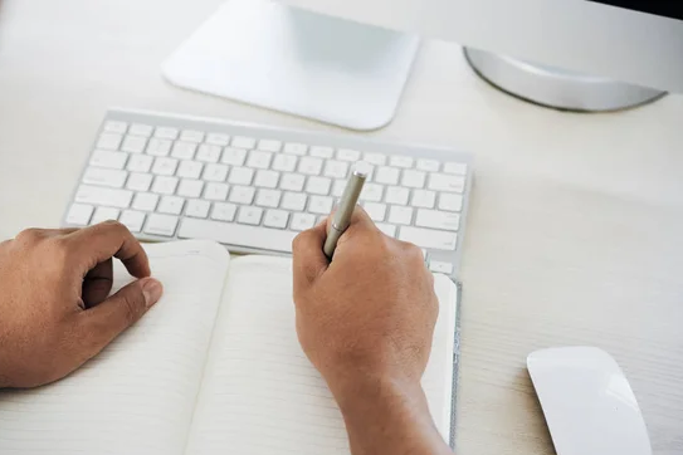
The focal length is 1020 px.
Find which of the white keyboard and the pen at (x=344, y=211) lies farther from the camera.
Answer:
The white keyboard.
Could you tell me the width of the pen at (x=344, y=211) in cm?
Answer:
Roughly 0.9 cm.
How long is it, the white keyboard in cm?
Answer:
Roughly 27.6 cm.
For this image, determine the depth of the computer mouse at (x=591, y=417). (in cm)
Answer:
Roughly 62.3 cm.
